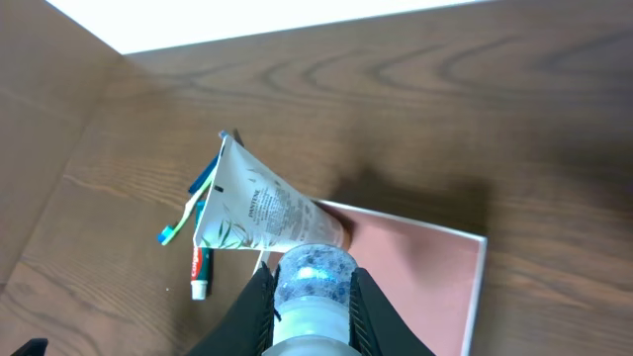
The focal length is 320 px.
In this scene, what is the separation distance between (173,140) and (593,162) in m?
0.61

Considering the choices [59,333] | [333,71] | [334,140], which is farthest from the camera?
[59,333]

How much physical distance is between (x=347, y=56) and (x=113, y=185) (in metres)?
0.52

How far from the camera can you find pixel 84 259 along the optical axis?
0.59 meters

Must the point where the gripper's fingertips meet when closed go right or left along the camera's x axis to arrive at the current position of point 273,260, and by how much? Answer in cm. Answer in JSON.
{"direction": "left", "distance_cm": 4.0}

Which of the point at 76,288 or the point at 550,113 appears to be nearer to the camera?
the point at 550,113

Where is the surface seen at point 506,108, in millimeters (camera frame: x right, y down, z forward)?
(213, -75, 351)

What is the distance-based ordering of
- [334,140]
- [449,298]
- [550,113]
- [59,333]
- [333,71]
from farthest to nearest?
[59,333] > [333,71] > [334,140] > [550,113] > [449,298]

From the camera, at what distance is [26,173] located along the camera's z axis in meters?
0.70

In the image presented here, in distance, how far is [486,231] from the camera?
31.9cm

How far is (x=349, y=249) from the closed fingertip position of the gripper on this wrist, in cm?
28.5

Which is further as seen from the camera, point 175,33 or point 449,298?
point 175,33

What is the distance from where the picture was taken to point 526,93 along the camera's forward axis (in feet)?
1.14

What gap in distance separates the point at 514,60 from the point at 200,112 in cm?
49.6

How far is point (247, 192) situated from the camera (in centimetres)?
23.6

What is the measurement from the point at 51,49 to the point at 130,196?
0.41 meters

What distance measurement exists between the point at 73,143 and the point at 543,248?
93.0 centimetres

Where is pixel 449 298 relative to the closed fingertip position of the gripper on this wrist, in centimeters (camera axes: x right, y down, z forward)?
(13.2, 8.3, 21.5)

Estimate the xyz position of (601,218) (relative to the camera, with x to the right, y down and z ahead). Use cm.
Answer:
(25.6, 3.7, 28.2)

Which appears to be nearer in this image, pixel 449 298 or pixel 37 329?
pixel 449 298

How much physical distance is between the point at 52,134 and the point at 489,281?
897 millimetres

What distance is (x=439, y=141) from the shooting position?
0.37 meters

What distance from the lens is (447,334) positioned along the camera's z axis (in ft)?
0.99

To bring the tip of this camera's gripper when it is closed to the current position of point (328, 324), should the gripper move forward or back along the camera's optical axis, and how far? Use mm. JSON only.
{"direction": "back", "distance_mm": 18}

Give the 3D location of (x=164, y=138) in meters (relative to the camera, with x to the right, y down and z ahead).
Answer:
(-0.286, -0.072, 0.613)

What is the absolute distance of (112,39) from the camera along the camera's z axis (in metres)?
0.77

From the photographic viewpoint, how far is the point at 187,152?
1.865 ft
